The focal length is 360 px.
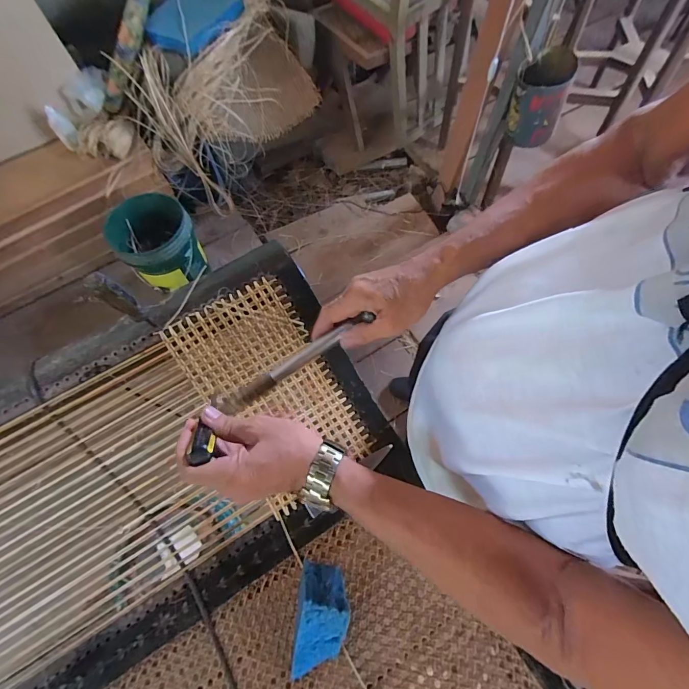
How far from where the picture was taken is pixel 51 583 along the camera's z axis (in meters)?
0.452

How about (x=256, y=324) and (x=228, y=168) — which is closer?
(x=256, y=324)

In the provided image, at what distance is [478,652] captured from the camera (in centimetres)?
41.1

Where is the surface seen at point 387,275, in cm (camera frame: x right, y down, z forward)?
(4.6, -7.3, 38.1)

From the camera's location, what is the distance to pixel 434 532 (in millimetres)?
302

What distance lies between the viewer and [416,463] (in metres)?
0.485

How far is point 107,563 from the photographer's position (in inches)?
18.16

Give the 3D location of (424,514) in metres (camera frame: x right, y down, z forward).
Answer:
(0.070, 0.148, 0.315)

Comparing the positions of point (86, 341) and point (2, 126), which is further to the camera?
point (2, 126)

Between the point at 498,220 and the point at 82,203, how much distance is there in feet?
5.439

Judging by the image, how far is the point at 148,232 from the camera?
1432 millimetres

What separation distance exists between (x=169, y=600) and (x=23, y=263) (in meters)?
1.611

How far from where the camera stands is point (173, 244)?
127.7cm

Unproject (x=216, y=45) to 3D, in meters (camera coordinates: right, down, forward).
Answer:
(-0.463, -1.081, 1.301)

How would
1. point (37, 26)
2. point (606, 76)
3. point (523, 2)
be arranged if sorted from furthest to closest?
point (606, 76)
point (37, 26)
point (523, 2)

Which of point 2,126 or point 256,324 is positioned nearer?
point 256,324

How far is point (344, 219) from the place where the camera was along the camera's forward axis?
165.7 centimetres

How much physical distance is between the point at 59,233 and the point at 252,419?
64.16 inches

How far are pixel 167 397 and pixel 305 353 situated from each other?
8.03 inches

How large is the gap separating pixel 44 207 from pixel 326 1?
4.679 ft

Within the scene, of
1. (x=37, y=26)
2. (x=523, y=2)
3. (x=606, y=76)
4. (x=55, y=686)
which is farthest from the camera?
(x=606, y=76)

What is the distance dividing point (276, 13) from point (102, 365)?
5.486 feet

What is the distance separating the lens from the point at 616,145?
12.83 inches
